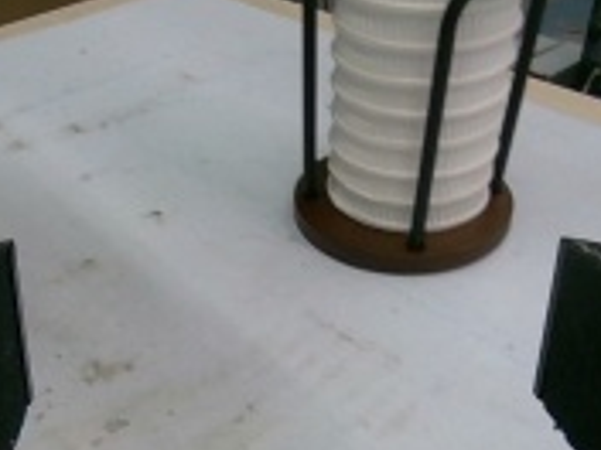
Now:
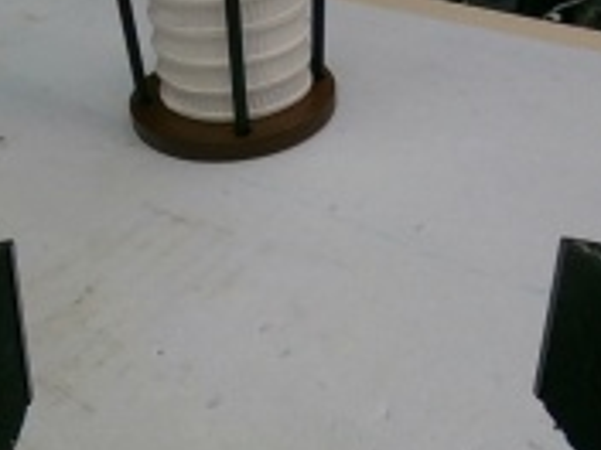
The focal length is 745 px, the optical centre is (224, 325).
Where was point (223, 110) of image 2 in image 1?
[398, 220]
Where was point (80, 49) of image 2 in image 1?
[238, 120]
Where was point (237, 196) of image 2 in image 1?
[406, 317]
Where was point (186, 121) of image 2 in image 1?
[354, 224]
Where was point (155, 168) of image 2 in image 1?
[318, 271]
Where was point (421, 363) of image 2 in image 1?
out of view
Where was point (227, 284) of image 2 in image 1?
[397, 424]
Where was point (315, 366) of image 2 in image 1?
out of view
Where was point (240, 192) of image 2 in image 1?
[409, 313]
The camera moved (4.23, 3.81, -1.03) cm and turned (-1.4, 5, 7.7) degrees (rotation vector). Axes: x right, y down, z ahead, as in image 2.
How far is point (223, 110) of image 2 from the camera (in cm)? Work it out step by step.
Match in image 1: (398, 220)
Lens distortion: small
Corrected for the turn = (398, 220) rotated by (1.4, -5, -7.7) degrees = (315, 185)
Shift in x = 315 - 223 = 92 px
Pixels from centre = 315 - 224 = 91 px
Depth = (focal length · move right - pixels from centre · move ahead) / shift = (745 · 4.23 - 91 · (-1.03)) / 92 = (3151.35 - (-93.73)) / 92 = 3245.08 / 92 = 35.3 cm
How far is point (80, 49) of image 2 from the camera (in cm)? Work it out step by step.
Match in image 1: (238, 120)
Lens distortion: small
Corrected for the turn = (238, 120) rotated by (1.4, -5, -7.7) degrees = (144, 104)
Shift in x = 144 - 80 = 64 px
Pixels from centre = 144 - 224 = -80 px
Depth = (focal length · move right - pixels from centre · move ahead) / shift = (745 · 4.23 - (-80) · (-1.03)) / 64 = (3151.35 - 82.4) / 64 = 3068.95 / 64 = 48.0 cm
